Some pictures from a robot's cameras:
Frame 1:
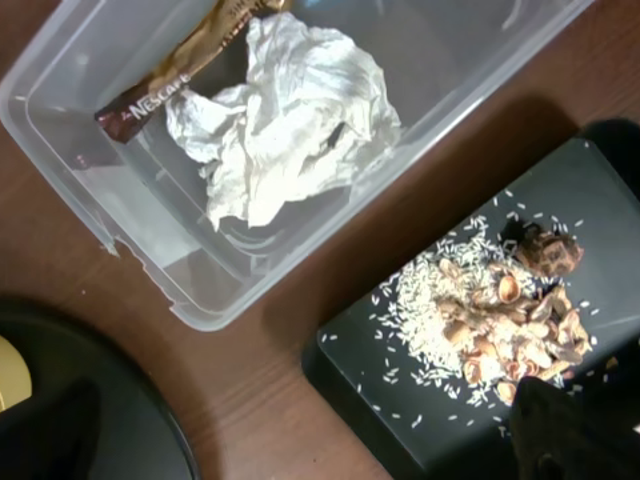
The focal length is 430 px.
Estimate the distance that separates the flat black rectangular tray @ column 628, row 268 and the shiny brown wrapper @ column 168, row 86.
Around 35.0 cm, point to point.

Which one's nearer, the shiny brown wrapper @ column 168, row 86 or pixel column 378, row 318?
The shiny brown wrapper @ column 168, row 86, I think.

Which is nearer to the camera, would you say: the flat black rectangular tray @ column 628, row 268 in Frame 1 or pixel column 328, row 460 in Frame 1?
The nearer one is the flat black rectangular tray @ column 628, row 268 in Frame 1.

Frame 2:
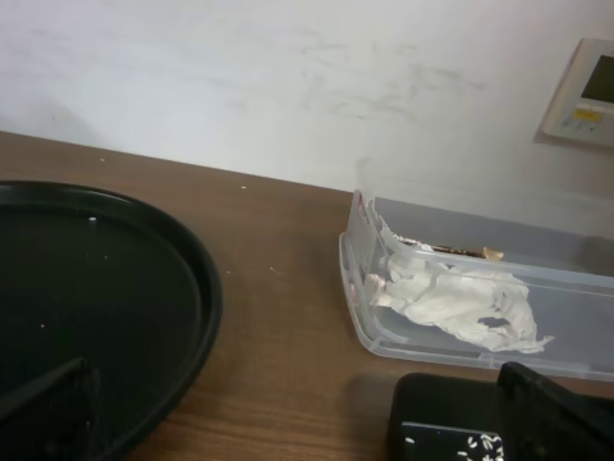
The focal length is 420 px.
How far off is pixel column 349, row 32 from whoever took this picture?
It's 52.3 cm away.

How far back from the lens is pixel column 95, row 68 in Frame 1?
The camera is 27.7 cm from pixel column 95, row 68 in Frame 1.

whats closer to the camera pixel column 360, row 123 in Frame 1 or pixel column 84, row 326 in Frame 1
Pixel column 360, row 123 in Frame 1 is nearer the lens.

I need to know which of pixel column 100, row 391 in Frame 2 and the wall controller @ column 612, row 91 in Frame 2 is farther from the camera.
Farther: the wall controller @ column 612, row 91 in Frame 2

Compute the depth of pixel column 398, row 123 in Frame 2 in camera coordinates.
Somewhere near 57.9 cm.

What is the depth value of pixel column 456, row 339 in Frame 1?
Somewhere near 33.2 cm.

